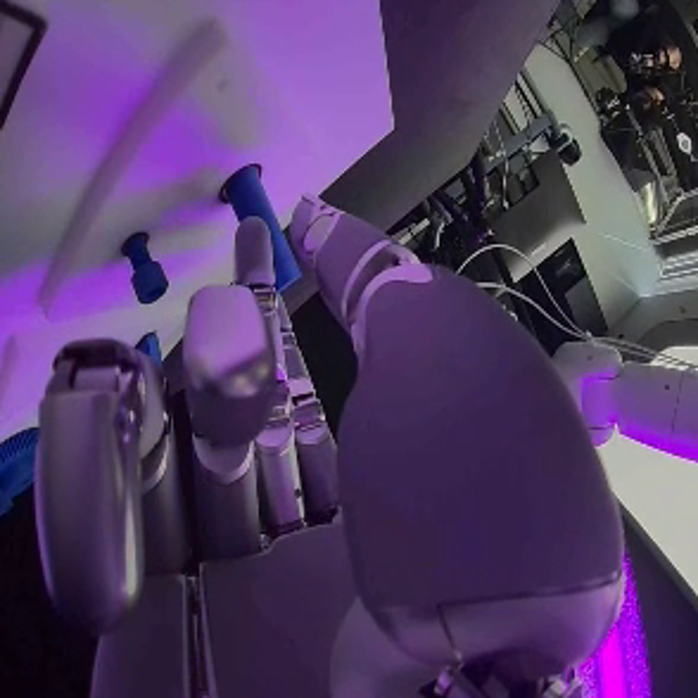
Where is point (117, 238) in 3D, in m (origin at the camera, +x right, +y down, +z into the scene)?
(-0.087, -0.032, 0.100)

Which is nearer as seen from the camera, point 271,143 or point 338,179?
point 271,143

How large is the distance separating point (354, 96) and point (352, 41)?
1.46 inches

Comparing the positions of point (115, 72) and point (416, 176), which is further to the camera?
point (416, 176)

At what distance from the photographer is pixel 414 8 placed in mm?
110

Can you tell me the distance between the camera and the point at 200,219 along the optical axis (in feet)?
0.440

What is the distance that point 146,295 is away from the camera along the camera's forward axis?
10.6 cm

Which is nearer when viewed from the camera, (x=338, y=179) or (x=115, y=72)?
(x=115, y=72)

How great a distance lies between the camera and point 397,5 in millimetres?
103

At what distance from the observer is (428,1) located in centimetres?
10.9

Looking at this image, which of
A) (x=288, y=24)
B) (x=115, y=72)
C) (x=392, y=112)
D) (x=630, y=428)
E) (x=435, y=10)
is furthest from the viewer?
(x=630, y=428)

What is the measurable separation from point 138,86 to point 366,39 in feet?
0.306

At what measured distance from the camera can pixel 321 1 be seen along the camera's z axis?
0.263ft

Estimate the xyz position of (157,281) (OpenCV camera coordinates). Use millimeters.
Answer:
(-71, -20, 107)

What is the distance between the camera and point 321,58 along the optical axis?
105 millimetres

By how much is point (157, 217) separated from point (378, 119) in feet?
0.469

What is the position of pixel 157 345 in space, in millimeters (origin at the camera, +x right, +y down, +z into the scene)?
(-127, -1, 193)

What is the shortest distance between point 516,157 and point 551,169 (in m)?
0.175

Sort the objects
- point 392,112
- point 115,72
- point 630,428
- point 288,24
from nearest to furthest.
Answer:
point 115,72 → point 288,24 → point 392,112 → point 630,428

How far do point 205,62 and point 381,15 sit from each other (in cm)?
7.6

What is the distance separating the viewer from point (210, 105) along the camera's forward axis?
0.283 ft

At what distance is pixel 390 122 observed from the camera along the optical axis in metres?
0.201

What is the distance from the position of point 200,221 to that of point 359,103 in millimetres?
96
